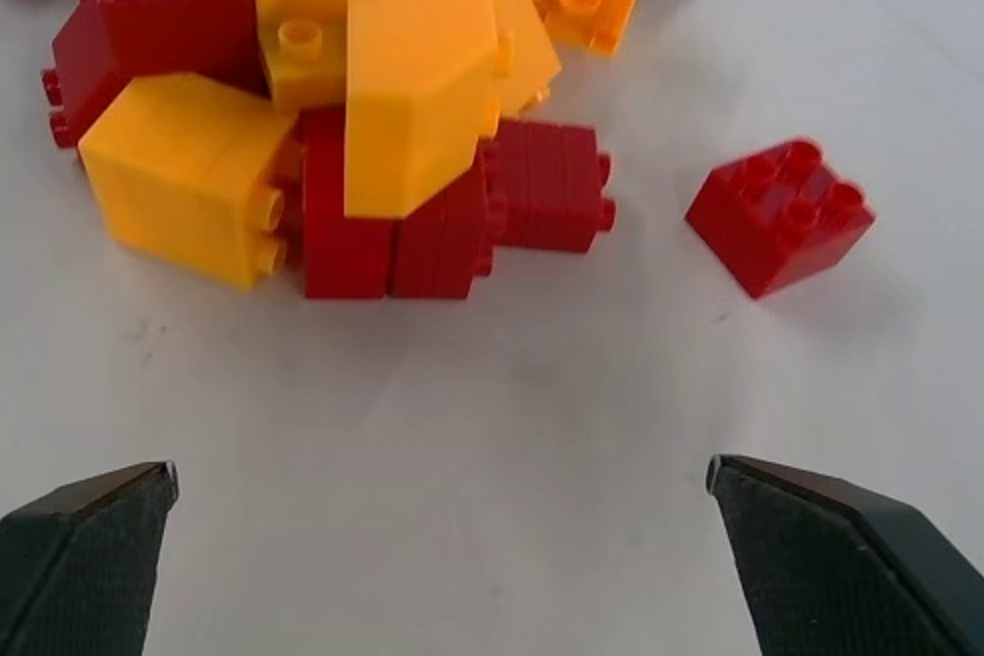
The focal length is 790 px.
1. check: width of the lone red brick at (781, 215) < 1.5 cm?
No.
2. So how far away from us is the lone red brick at (781, 215) in this picture, in centimetres? Reply in plain English.
18.7 cm, roughly.
